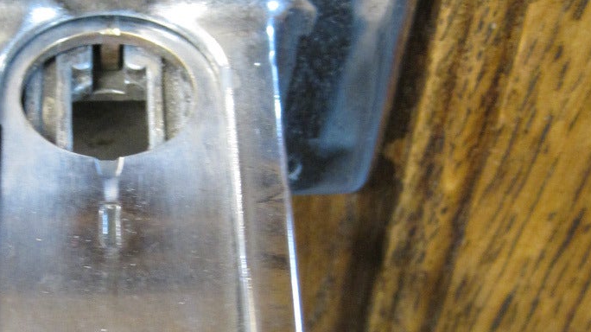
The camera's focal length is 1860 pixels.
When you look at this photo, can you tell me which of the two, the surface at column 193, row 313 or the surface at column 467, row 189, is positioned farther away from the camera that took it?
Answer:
The surface at column 467, row 189
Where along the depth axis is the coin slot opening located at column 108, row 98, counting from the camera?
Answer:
Roughly 10.6 inches
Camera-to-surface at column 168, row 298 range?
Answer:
Roughly 9.5 inches
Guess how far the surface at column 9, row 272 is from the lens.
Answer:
Roughly 9.6 inches
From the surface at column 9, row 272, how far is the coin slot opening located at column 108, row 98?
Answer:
Roughly 1.5 inches
